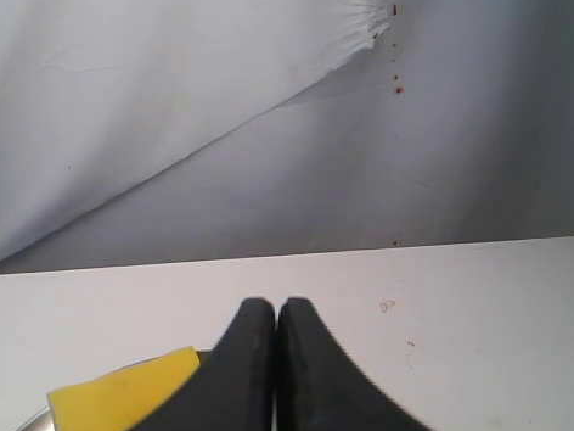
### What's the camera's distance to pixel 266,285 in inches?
26.1

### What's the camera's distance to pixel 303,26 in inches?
33.2

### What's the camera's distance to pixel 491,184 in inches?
37.9

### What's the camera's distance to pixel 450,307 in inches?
23.0

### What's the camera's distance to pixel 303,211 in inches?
38.8

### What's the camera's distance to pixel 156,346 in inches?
22.3

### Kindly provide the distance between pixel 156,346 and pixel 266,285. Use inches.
5.8

